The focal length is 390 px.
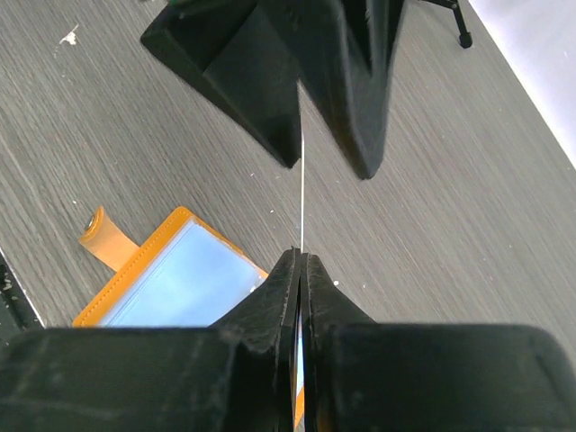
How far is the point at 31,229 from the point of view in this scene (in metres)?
0.242

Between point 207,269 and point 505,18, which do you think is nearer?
point 207,269

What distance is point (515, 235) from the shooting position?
46.6 cm

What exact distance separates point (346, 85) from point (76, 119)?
0.232 metres

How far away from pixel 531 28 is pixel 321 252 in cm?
54.4

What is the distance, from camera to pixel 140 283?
25.2 cm

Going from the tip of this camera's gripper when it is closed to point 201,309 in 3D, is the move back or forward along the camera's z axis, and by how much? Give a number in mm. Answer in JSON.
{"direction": "forward", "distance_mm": 112}

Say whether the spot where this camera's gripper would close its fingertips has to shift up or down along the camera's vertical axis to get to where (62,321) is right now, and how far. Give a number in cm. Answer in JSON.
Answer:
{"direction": "down", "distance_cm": 4.5}

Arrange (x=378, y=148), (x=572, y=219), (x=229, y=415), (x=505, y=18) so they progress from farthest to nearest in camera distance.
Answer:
(x=505, y=18) > (x=572, y=219) > (x=378, y=148) > (x=229, y=415)

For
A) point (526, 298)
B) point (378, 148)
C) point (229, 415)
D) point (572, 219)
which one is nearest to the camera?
point (229, 415)

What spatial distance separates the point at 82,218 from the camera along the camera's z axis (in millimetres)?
256

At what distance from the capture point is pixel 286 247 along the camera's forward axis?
0.319 metres

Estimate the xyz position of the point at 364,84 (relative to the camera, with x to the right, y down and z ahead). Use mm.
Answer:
(25, -43, 125)

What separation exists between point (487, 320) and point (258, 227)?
265 mm

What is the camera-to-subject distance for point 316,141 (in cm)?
36.9

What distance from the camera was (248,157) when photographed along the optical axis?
1.079 feet

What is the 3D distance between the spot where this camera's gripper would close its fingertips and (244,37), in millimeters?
90

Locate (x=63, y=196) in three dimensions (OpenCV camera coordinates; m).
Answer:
(-0.144, -0.012, 0.256)

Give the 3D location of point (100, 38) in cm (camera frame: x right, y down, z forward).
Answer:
(-14.4, -13.7, 30.5)

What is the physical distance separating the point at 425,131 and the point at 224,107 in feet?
1.160

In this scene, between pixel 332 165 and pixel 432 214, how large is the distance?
0.129 m

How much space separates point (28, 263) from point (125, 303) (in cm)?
6.0

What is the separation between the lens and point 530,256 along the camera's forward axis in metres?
0.467

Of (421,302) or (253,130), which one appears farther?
(421,302)

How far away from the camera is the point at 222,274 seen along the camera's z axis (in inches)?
10.86

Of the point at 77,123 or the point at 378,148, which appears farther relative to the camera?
the point at 77,123

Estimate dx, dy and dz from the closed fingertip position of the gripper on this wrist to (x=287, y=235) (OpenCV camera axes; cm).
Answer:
(-0.4, -0.2, 17.1)
